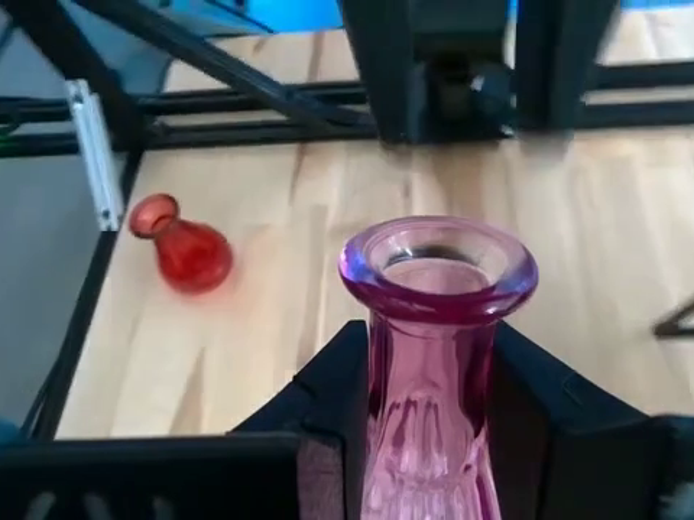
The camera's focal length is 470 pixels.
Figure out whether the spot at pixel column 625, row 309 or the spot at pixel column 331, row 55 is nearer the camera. spot at pixel column 625, row 309
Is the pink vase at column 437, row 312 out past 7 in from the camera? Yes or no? no
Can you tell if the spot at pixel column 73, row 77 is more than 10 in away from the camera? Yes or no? yes
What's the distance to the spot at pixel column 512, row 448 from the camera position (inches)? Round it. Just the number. 3
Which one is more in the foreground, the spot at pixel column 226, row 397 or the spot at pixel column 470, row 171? spot at pixel column 226, row 397
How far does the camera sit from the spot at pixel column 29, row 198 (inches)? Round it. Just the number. 23
